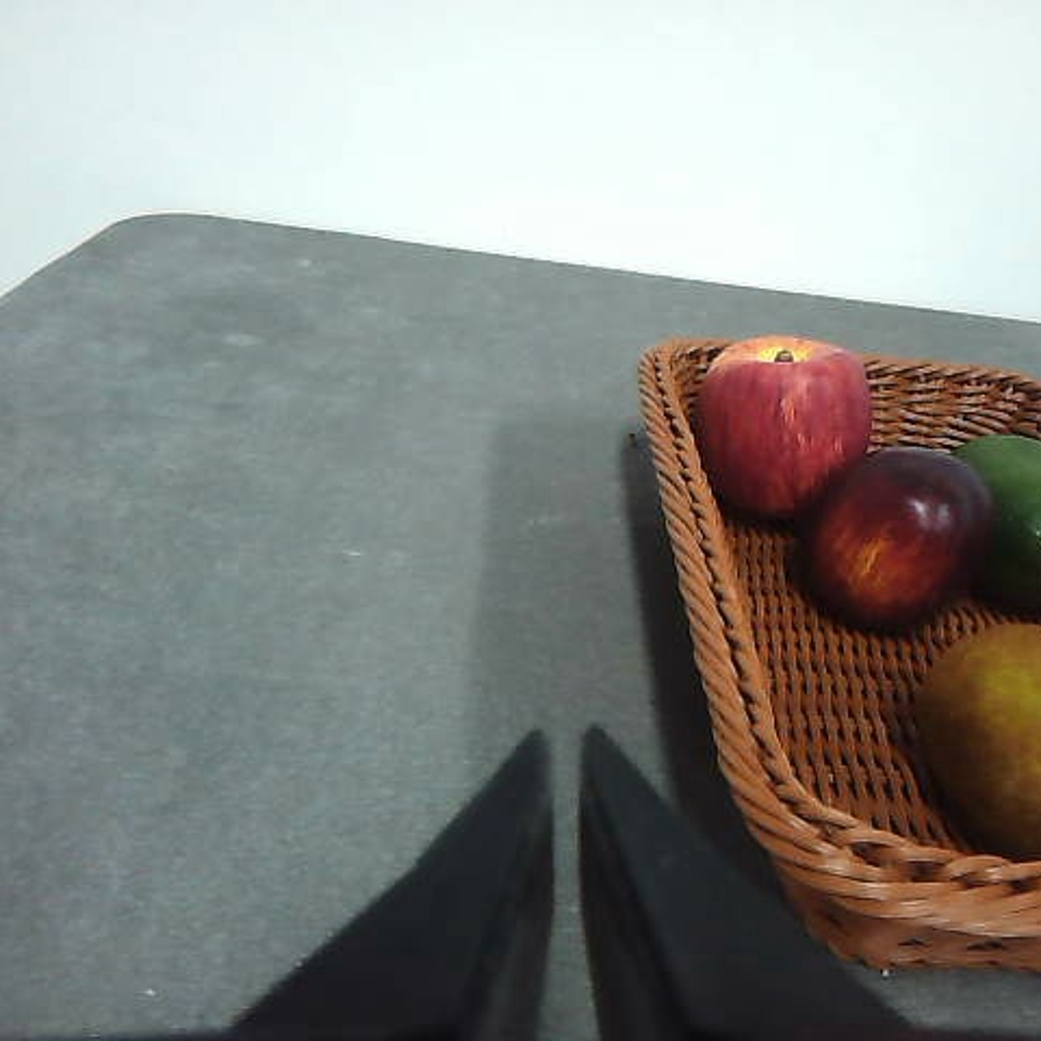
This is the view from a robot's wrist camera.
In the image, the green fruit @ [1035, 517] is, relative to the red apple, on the right.
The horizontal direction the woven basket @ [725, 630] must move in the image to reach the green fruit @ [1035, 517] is right.
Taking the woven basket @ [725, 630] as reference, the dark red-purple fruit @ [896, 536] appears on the right side in the photo.
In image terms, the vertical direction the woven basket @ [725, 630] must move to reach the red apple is up.
